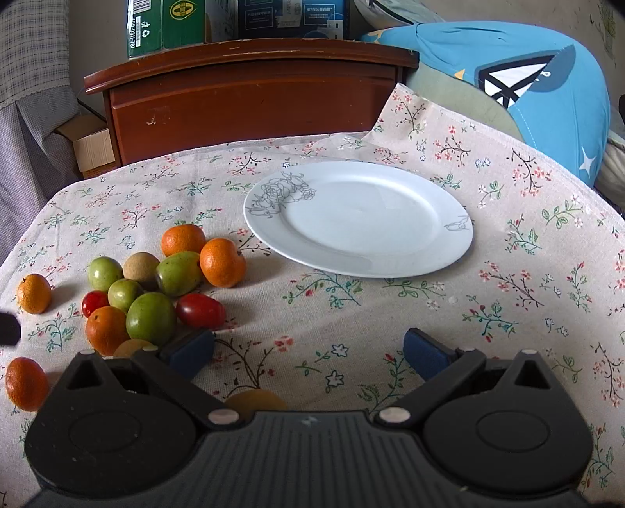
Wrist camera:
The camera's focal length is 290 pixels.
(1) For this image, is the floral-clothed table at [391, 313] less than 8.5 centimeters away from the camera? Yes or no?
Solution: no
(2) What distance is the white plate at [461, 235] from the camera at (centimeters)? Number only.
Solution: 21.5
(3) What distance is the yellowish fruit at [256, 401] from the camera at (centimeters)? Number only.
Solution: 10.7
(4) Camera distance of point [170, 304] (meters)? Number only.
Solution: 0.152
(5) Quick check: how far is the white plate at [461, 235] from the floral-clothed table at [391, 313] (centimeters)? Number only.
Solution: 10.2
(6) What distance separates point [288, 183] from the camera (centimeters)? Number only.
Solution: 29.0
